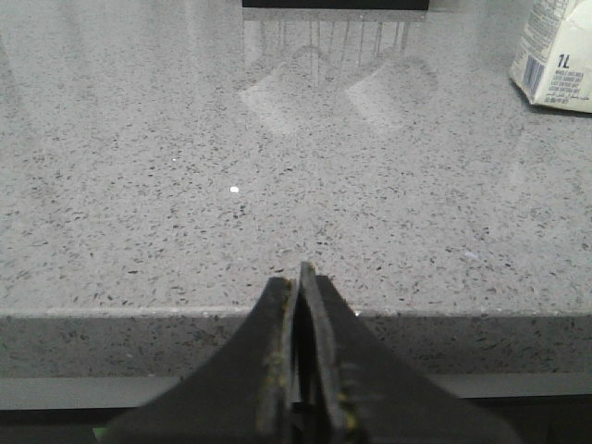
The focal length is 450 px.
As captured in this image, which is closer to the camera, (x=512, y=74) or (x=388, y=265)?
(x=388, y=265)

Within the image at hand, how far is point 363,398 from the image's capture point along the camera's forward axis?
0.211ft

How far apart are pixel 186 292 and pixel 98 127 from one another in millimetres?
154

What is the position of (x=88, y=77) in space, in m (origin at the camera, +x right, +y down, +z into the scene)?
(-0.156, -0.093, 0.343)

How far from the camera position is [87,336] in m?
0.165

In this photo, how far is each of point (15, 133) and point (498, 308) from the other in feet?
0.888

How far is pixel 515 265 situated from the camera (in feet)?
0.622

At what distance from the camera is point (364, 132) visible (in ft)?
0.934

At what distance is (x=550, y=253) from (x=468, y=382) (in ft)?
0.216

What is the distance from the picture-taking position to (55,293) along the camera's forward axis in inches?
6.64

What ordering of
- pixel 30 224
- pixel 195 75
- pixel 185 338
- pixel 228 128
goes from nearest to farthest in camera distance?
1. pixel 185 338
2. pixel 30 224
3. pixel 228 128
4. pixel 195 75

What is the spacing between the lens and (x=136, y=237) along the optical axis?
0.642 feet

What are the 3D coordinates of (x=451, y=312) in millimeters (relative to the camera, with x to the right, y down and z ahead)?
(57, 41, 168)

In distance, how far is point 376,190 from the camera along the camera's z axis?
23.2cm

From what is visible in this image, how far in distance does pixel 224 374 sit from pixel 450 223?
16.4cm

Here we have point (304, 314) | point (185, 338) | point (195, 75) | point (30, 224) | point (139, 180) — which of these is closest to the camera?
point (304, 314)

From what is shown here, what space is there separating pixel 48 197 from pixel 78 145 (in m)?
0.051

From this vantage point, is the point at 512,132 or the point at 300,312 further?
the point at 512,132

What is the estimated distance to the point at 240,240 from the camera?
197 mm

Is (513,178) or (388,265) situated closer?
(388,265)

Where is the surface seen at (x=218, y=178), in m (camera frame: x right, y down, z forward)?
(-0.041, -0.012, 0.236)

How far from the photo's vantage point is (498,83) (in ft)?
1.189

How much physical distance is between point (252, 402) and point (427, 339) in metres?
0.124
